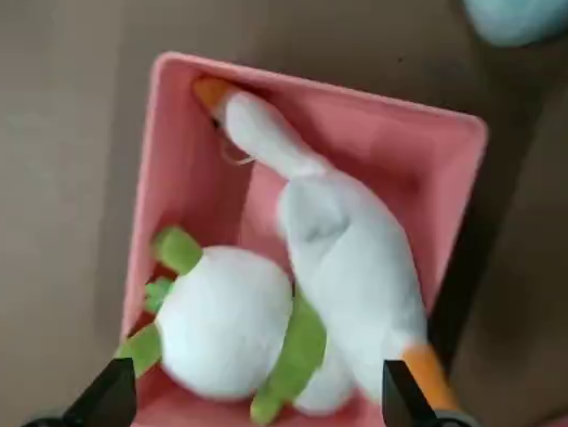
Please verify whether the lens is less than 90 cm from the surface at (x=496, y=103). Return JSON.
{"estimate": true}
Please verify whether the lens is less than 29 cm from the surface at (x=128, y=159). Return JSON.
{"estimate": false}
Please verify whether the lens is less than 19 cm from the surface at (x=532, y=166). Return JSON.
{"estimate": false}
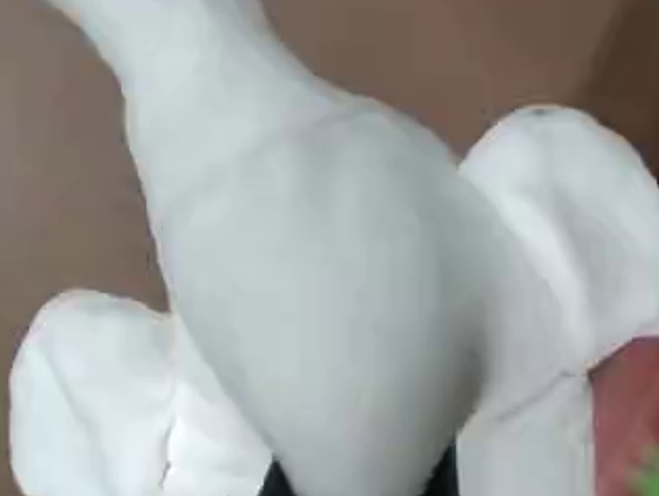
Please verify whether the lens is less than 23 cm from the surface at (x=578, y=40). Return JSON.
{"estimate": false}
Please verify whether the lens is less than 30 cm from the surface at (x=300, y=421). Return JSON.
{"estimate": true}
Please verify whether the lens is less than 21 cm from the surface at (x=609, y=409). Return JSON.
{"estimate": false}
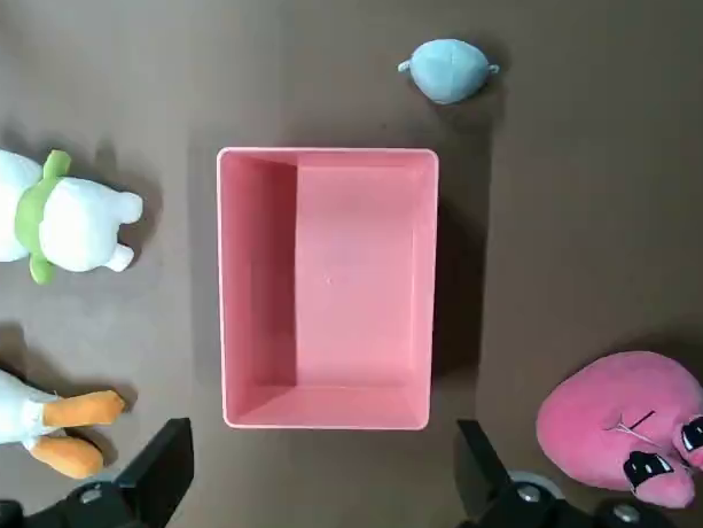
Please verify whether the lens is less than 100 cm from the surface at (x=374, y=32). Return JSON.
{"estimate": true}
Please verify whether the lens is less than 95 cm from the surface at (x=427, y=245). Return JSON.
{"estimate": true}
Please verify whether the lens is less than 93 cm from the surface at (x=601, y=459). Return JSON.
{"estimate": true}
